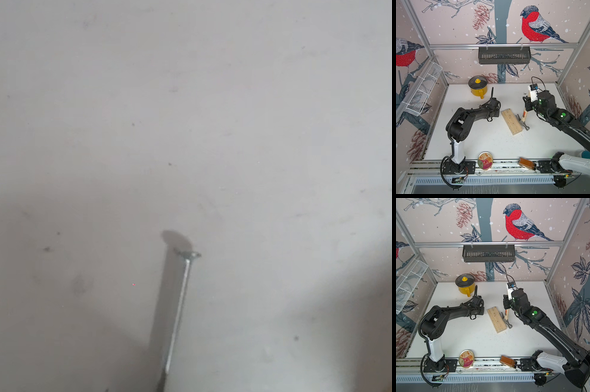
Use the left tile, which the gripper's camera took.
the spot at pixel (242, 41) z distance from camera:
4.5 in.
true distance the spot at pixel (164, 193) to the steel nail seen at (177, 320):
1.2 in.
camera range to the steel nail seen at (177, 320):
4.1 in.
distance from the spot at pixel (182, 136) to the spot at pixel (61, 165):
1.3 in.
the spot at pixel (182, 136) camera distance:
4.3 in.
